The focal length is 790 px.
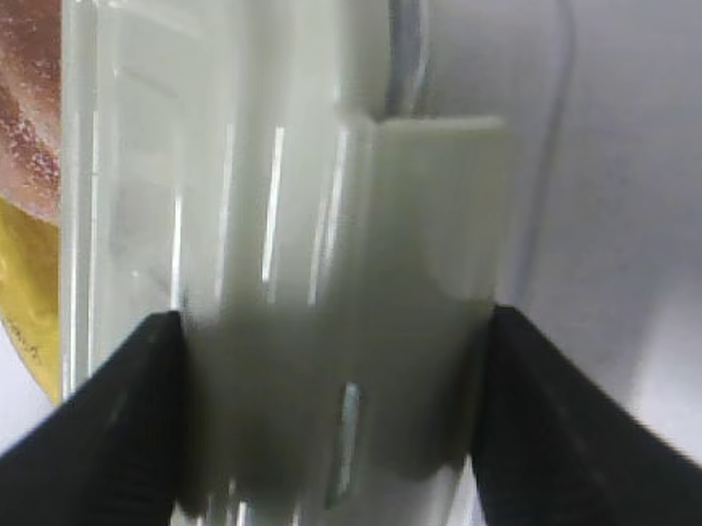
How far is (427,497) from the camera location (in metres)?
0.110

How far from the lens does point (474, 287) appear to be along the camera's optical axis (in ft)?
0.331

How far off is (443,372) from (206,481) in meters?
0.038

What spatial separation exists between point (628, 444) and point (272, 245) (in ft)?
0.150

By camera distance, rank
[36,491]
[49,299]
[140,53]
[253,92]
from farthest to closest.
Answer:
[49,299], [140,53], [253,92], [36,491]

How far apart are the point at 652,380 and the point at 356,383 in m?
0.060

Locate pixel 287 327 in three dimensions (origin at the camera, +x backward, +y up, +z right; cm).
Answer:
(-9.9, -0.8, -0.8)

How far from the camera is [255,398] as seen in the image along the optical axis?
0.104 m

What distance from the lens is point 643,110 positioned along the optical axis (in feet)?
0.413

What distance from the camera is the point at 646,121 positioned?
126 mm

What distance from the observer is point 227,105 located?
0.098 metres

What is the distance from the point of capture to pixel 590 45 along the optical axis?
0.431 feet

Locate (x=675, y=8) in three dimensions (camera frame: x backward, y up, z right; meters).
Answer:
(-0.119, 0.039, 0.049)

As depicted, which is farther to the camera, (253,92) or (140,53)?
(140,53)

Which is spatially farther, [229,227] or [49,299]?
[49,299]

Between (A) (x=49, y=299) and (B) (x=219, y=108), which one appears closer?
(B) (x=219, y=108)

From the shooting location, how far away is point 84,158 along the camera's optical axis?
0.448 feet

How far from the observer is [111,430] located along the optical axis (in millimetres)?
86

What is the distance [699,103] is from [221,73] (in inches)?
2.82

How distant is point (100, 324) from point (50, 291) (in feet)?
0.479

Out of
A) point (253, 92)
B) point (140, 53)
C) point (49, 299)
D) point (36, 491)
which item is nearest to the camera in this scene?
point (36, 491)

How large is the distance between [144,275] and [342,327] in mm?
46

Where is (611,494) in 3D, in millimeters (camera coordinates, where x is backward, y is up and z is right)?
(-74, -21, 23)
